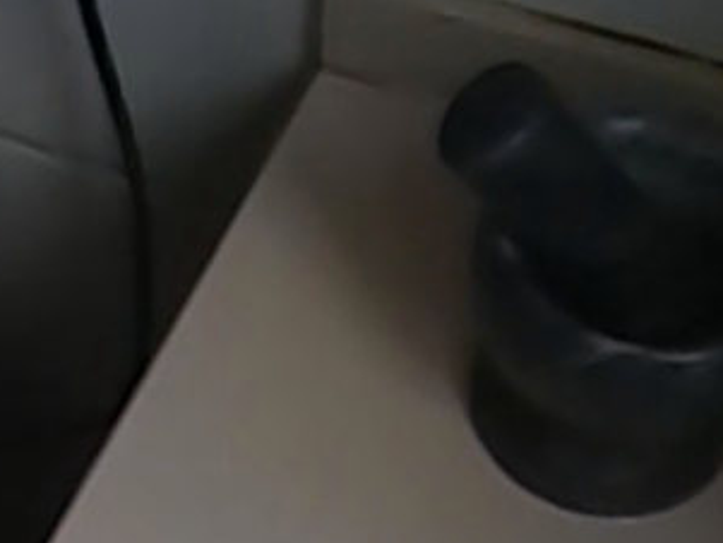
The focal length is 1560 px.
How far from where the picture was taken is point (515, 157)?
18.65 inches

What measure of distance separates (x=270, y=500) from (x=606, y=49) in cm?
23.4

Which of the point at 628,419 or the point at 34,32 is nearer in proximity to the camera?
the point at 628,419

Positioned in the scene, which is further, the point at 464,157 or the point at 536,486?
the point at 536,486

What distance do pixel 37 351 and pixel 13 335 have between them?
1.9 centimetres

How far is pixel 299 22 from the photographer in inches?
29.13

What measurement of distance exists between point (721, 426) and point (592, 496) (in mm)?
65

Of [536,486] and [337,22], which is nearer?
[536,486]

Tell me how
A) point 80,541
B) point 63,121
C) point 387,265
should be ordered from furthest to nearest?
point 63,121
point 387,265
point 80,541

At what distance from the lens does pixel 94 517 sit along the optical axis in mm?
575

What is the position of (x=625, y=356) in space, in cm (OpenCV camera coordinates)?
(8.3, 2.7, 49.6)

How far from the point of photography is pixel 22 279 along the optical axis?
0.900m

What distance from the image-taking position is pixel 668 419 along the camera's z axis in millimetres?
519

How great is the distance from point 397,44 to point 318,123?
56 mm

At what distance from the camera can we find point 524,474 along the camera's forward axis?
1.924ft

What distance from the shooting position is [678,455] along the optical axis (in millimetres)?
540

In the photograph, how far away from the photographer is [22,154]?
33.62 inches

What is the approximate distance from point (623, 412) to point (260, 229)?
0.670 ft

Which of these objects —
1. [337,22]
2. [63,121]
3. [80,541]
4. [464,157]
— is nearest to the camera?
[464,157]

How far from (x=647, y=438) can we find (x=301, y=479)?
132 mm

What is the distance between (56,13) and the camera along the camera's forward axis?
744 mm

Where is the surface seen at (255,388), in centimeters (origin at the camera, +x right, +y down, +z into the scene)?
(-4.2, 4.6, 61.0)

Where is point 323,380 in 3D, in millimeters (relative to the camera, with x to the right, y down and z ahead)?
(-15, 43, 611)
